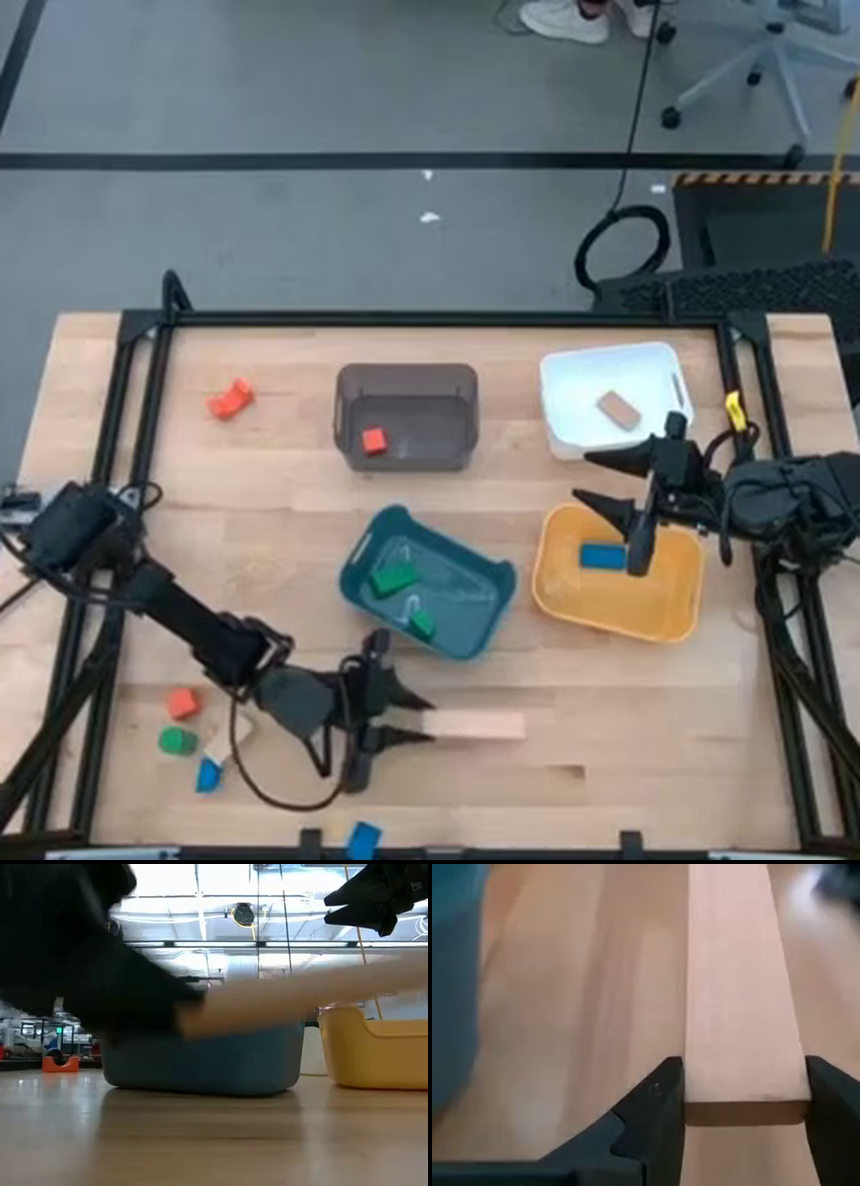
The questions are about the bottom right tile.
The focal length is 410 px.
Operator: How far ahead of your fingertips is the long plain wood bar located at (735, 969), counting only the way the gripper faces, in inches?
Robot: Along where the gripper points, the separation between its tips and the long plain wood bar located at (735, 969) is 1.1 inches.
